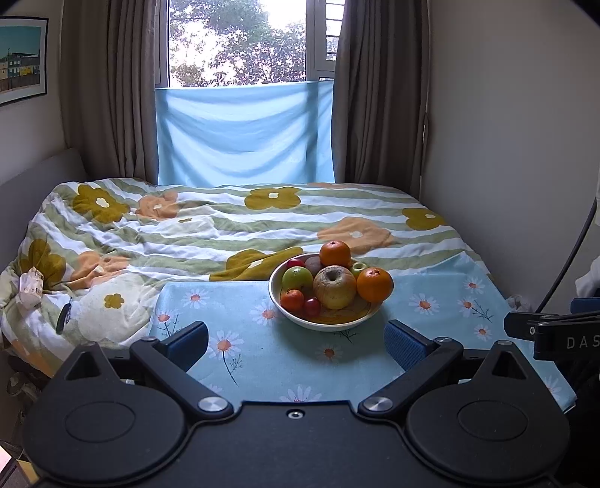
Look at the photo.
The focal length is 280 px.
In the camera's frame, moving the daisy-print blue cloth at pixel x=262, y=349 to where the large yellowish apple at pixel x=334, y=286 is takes 11.1 cm right, 9.3 cm up and 2.7 cm forward.
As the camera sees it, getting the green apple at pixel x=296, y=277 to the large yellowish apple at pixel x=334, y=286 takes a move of 5.9 cm right, 1.1 cm down and 3.6 cm back.
